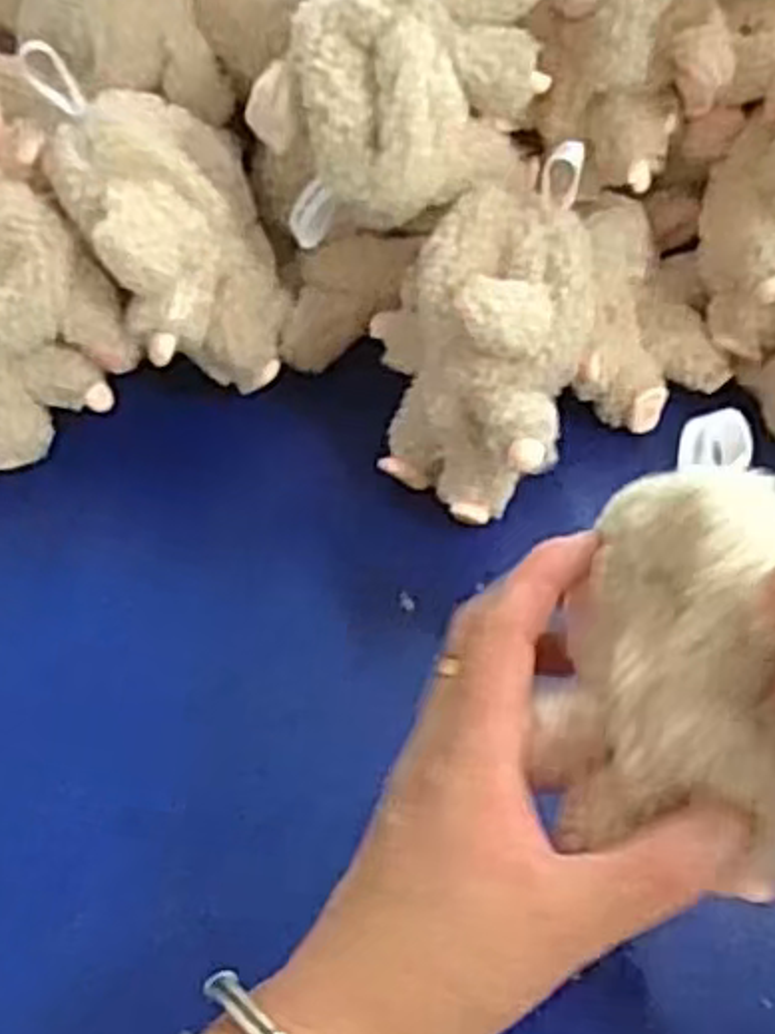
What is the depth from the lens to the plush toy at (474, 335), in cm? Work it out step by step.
Opposite edges: (569, 144), (459, 522)
True span across the line of sight ≈ 15.6 cm
Apparent span = √((569 − 459)² + (522 − 144)²) = 394 px
Focal length ≈ 1140 px
Distance = focal length × true span / apparent span = 1140 × 15.6 / 394 = 45.1 cm
